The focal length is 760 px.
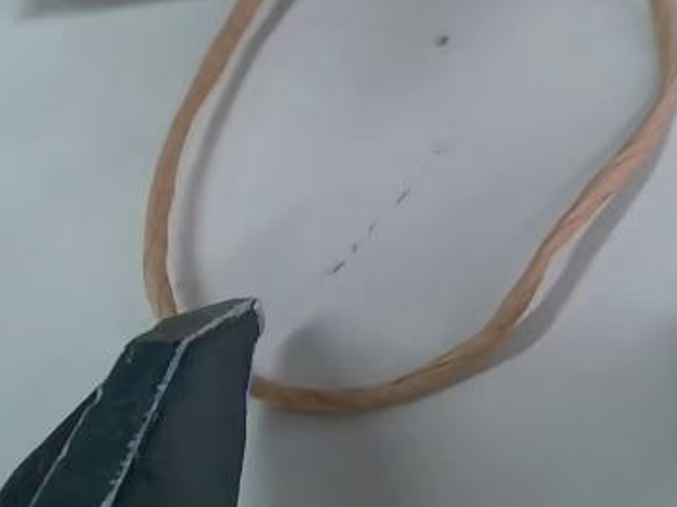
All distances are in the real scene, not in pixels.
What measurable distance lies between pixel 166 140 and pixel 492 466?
3.18 inches

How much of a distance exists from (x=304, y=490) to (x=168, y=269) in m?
0.043

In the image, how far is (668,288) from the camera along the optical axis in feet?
0.347

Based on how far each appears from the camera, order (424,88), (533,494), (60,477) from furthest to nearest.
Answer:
1. (424,88)
2. (533,494)
3. (60,477)

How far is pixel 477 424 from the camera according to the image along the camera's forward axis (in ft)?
0.338

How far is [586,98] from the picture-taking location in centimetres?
12.5

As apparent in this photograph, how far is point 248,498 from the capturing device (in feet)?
0.342

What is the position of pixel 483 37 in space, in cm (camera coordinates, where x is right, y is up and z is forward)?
(2.7, 4.0, 13.7)

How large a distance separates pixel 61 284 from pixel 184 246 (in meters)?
0.020

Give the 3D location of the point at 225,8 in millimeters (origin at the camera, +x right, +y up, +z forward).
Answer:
(-22, 49, 153)

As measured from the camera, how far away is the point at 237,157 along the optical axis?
5.31 inches

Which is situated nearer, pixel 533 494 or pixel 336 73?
pixel 533 494

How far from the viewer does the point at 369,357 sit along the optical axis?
11.2 centimetres

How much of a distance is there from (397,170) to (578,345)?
4.2cm

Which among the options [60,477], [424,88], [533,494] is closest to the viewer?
[60,477]

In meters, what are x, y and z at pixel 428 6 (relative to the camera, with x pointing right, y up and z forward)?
(0.017, 0.047, 0.144)

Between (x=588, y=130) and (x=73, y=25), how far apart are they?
10.5cm

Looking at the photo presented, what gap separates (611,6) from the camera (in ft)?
0.438

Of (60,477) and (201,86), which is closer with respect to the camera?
(60,477)

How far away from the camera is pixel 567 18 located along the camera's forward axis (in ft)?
0.442

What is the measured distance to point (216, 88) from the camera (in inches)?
5.63

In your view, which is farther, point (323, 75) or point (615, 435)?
point (323, 75)
